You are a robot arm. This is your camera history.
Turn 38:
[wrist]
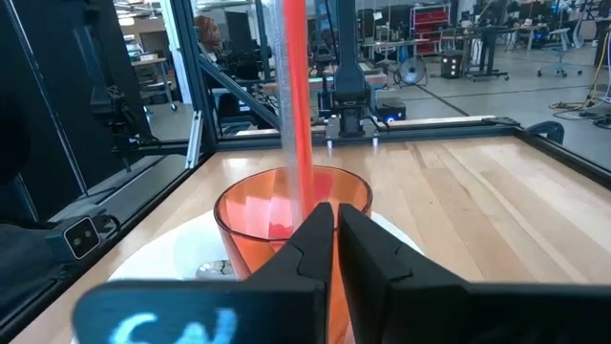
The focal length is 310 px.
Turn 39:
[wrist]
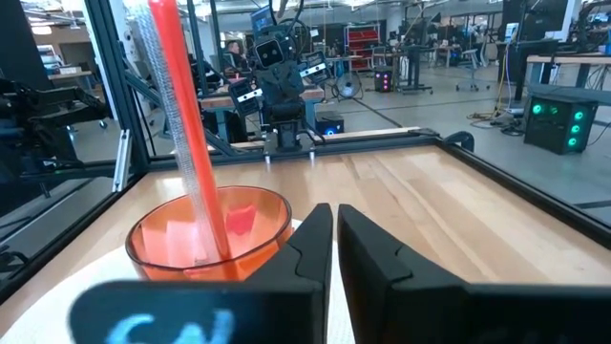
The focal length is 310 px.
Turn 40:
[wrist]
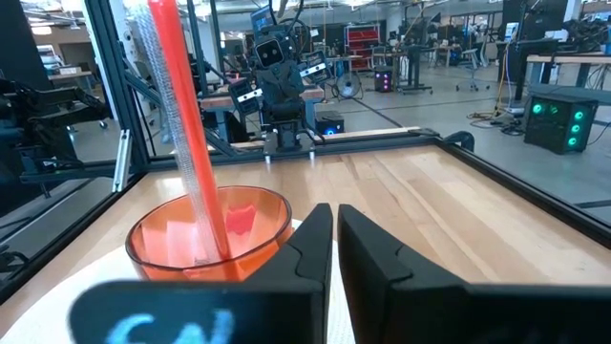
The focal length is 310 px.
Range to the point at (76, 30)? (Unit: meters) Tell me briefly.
Roughly 3.39 m from the viewpoint.

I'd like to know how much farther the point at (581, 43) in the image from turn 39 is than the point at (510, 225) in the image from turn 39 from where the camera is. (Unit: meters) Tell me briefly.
Around 2.44 m deeper.

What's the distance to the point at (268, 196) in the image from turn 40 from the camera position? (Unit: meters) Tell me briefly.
0.20 m from the camera.

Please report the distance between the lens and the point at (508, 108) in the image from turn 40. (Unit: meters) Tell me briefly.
Its depth is about 3.62 m.

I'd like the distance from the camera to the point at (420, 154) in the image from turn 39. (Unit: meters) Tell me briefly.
Depth: 0.72 m.

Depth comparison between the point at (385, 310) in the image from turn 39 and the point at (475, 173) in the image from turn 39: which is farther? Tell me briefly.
The more distant is the point at (475, 173) in the image from turn 39.

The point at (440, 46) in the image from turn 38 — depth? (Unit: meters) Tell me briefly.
Around 4.19 m.

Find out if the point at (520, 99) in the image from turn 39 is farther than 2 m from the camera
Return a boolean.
true

